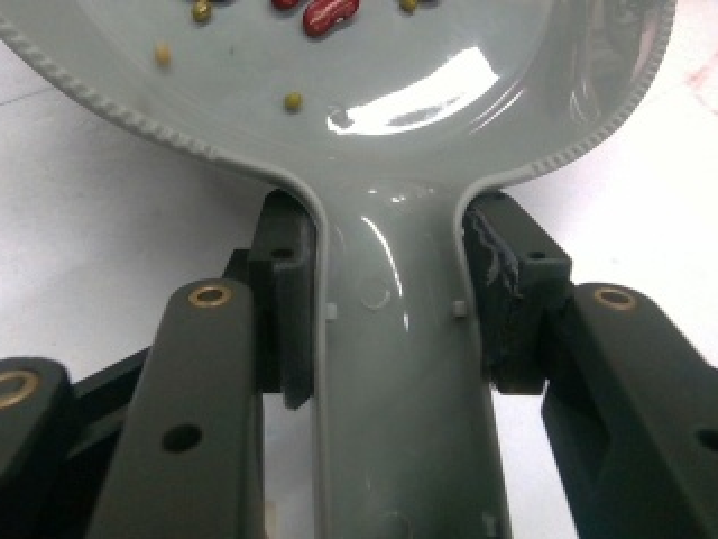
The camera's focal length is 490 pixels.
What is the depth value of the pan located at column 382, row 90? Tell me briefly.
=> The pan located at column 382, row 90 has a depth from the camera of 0.120 m.
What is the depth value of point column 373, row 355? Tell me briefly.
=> Point column 373, row 355 has a depth from the camera of 0.085 m.
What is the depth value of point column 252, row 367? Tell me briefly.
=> Point column 252, row 367 has a depth from the camera of 0.061 m.
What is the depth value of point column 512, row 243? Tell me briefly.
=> Point column 512, row 243 has a depth from the camera of 0.080 m.
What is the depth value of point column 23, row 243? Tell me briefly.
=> Point column 23, row 243 has a depth from the camera of 0.124 m.
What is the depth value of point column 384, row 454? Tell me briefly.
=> Point column 384, row 454 has a depth from the camera of 0.079 m.
